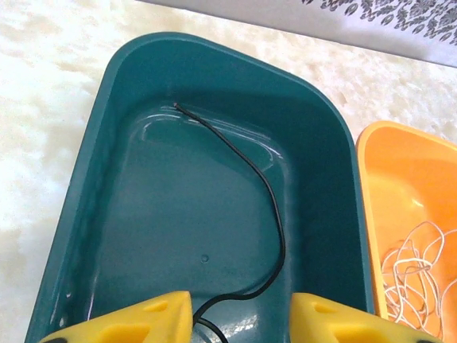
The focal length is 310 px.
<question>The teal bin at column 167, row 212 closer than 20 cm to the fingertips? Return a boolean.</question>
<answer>true</answer>
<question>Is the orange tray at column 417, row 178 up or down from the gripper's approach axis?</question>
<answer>down</answer>
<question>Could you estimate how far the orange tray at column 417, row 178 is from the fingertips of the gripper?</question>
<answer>28.3 cm</answer>
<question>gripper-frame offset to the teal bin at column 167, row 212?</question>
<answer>left 5.0 cm, down 3.2 cm, forward 11.4 cm</answer>
